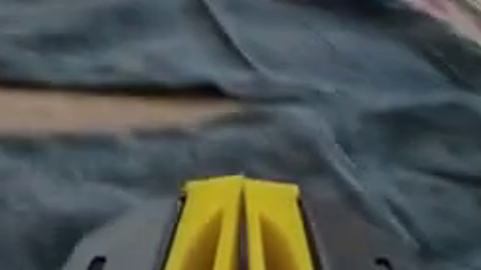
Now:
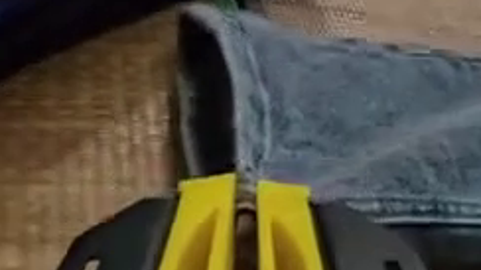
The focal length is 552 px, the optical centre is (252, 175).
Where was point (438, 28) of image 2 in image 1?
out of view
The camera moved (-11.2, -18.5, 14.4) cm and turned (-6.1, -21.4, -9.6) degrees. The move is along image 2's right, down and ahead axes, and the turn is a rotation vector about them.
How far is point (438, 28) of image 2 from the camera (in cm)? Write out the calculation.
Same point in image 1: out of view, so can't triangulate
Depth by eye ≈ 47.2 cm
